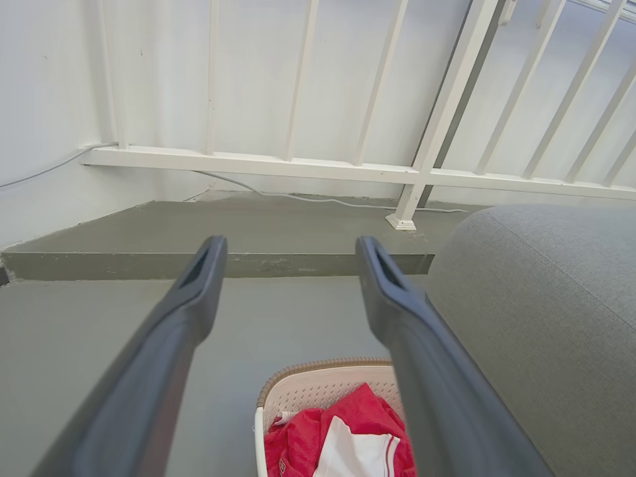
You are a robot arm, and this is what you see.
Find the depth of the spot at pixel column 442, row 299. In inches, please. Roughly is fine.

Its depth is about 26in.

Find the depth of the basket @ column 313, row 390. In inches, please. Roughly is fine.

Its depth is about 19in.

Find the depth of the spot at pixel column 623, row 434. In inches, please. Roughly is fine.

Its depth is about 15in.

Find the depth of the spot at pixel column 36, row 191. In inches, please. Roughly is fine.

Its depth is about 23in.

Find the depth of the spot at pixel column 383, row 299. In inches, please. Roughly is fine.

Its depth is about 3in.

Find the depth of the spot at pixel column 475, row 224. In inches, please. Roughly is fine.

Its depth is about 25in.

